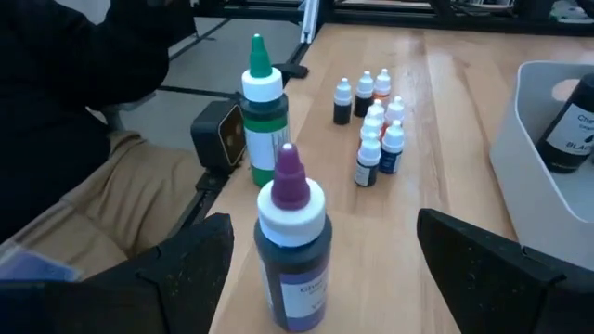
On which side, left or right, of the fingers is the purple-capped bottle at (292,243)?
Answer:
left
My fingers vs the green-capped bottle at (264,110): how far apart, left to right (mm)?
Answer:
left by 34 mm
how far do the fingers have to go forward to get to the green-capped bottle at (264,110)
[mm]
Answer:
roughly 114 mm
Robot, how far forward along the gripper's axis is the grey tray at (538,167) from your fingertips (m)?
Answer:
roughly 0.081 m
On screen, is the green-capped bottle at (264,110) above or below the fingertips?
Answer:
above
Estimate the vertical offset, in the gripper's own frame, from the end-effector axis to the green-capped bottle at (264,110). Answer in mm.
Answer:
up by 20 mm
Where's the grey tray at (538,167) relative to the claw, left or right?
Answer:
right
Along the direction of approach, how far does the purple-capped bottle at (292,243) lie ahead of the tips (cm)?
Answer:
roughly 0.7 cm
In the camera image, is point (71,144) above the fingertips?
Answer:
yes
